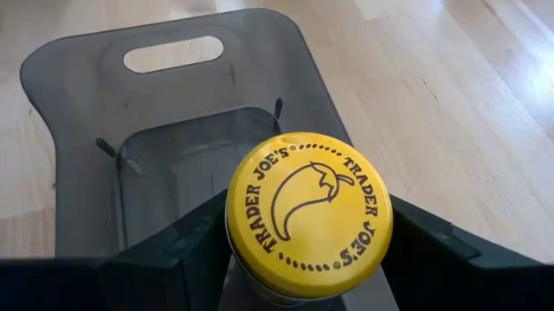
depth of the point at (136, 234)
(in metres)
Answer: about 0.164 m
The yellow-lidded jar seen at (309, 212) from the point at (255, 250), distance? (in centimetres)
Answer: about 1.7 cm
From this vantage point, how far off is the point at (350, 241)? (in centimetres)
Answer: about 7.0 cm
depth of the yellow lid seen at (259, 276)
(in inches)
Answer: about 2.7 in
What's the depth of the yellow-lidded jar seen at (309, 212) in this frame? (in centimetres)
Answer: about 7.2 cm
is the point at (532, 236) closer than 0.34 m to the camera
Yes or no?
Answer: yes
